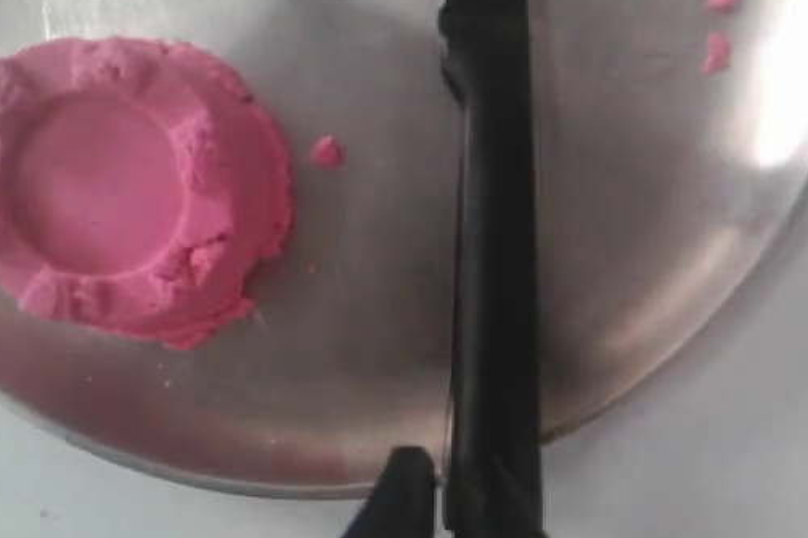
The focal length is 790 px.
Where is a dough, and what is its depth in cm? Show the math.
Location: (113, 183)
Edge pixels: (86, 324), (152, 38)
Apparent size = sqrt((152 - 86)^2 + (324 - 38)^2) = 294 px
Physical size ≈ 6.5 cm
Distance = focal length * physical size / apparent size = 790 * 6.5 / 294 = 17.5 cm
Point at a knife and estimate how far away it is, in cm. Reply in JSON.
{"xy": [492, 230], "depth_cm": 17.7}
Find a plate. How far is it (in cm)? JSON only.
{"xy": [707, 278], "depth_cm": 20.4}
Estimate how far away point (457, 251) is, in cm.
20.6
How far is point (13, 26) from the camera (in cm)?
21.4
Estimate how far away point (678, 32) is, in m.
0.204
